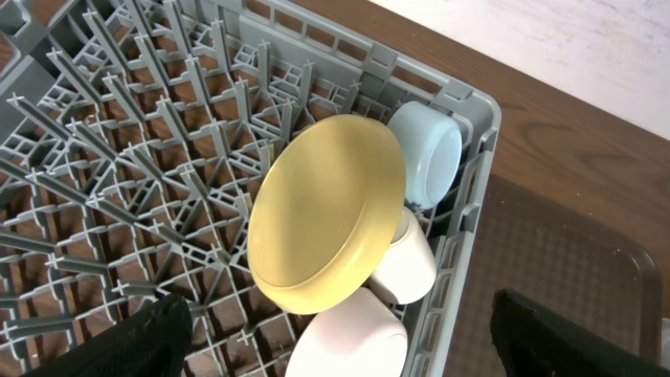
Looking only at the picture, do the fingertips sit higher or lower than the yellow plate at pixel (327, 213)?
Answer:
Lower
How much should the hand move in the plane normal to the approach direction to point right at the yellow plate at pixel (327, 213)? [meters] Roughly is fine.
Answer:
Left 0.01 m / down 0.06 m
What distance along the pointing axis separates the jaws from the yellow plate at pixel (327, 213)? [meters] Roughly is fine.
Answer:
0.16 m
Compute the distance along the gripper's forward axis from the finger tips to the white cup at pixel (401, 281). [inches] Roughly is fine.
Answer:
7 in
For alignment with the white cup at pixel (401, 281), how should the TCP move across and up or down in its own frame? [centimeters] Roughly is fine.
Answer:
Right 6 cm / down 14 cm
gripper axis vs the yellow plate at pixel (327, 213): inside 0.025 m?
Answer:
No
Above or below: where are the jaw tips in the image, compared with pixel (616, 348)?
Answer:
Above
